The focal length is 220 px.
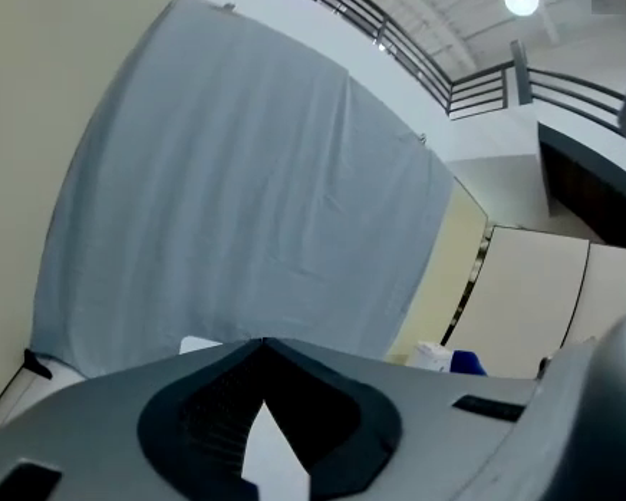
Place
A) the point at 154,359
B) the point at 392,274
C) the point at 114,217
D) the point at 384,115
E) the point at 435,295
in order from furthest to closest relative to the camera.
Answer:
the point at 435,295 → the point at 392,274 → the point at 384,115 → the point at 154,359 → the point at 114,217

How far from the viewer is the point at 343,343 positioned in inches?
46.13

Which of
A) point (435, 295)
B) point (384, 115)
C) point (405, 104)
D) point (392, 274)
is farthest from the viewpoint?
point (405, 104)

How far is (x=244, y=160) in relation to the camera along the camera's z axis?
2.388 feet

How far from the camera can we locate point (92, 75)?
33.1cm

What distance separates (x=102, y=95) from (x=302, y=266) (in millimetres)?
1063

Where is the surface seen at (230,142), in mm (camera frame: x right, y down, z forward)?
(-293, -396, 691)

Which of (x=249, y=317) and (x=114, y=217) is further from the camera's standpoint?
(x=249, y=317)

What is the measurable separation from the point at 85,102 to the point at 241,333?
1.082 m

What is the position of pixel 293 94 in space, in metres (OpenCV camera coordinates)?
(-0.056, -0.638, 0.753)

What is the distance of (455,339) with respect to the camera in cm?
177.4

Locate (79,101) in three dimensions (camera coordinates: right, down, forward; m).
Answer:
(-0.729, -0.473, 0.341)

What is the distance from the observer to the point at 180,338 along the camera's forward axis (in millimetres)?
743

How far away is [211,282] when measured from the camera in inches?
30.23

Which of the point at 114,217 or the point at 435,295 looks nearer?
the point at 114,217

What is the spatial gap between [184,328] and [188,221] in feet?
1.411

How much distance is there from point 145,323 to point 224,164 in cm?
69.7

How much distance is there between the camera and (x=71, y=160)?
433 mm

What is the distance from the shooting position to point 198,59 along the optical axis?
0.565m

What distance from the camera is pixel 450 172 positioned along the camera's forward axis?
4.413 feet

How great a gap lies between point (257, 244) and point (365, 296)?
65.2 cm

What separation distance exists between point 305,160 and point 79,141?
0.890 meters

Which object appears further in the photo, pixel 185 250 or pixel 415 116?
pixel 415 116
